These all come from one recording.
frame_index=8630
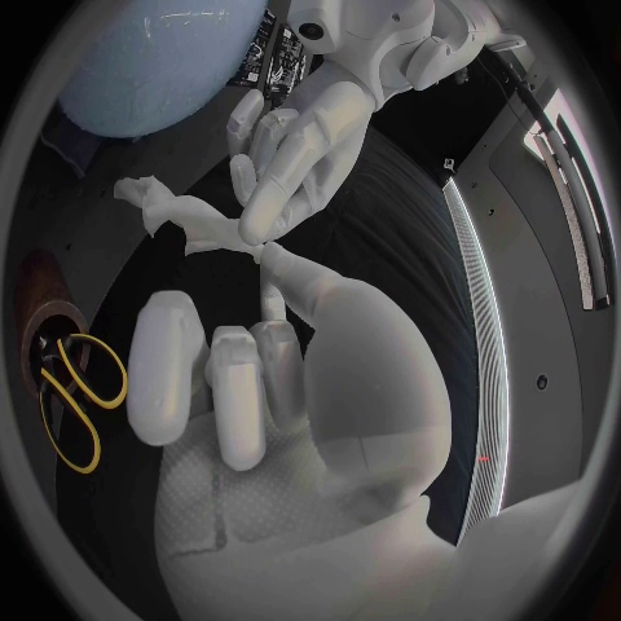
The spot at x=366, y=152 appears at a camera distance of 1267 mm.
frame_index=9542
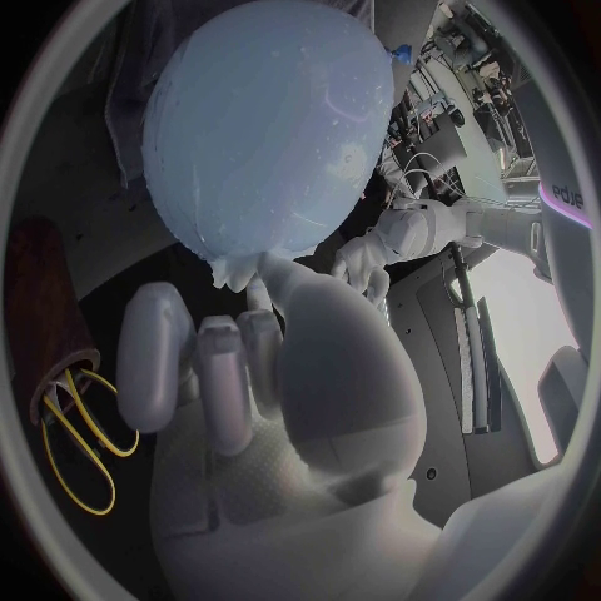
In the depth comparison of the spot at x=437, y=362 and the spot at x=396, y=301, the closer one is the spot at x=437, y=362.
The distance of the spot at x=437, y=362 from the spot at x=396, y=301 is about 1323 mm.
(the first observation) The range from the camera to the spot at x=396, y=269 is 855 mm.
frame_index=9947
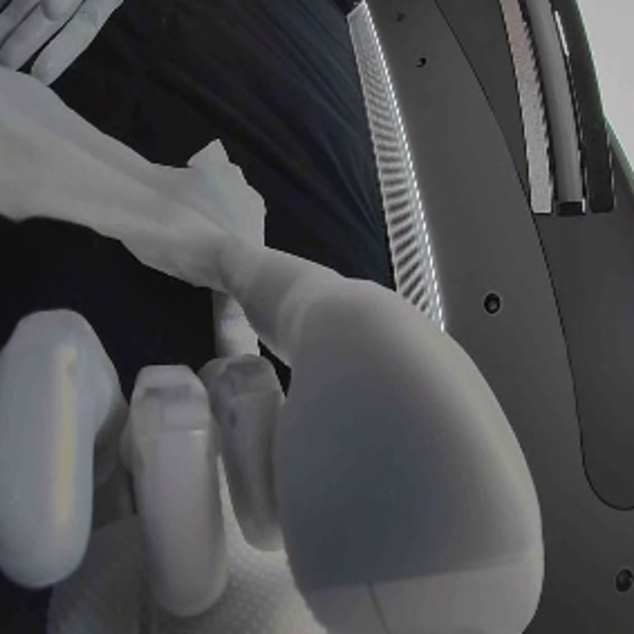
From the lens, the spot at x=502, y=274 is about 1211 mm away.
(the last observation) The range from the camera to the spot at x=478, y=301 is 1277 mm.
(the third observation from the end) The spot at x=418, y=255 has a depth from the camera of 999 mm.
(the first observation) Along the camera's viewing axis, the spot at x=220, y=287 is 502 mm out.
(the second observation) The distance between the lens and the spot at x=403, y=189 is 1348 mm.
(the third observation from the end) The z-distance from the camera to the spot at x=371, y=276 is 766 mm.
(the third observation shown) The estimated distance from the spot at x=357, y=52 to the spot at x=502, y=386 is 2322 mm.
